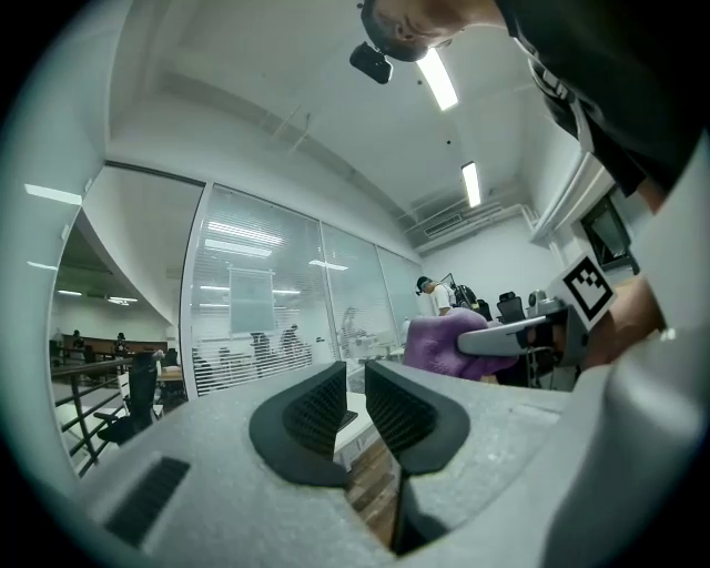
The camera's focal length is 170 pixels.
### Tell me how far into the scene the cloth near (444, 338) sits, measured from the camera.
19 cm

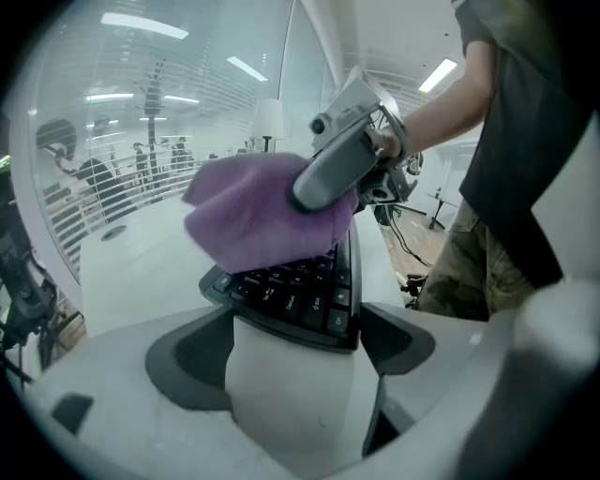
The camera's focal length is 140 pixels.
### Tell me how far into the scene the surface at (344, 285) sits, measured from the camera.
12 cm

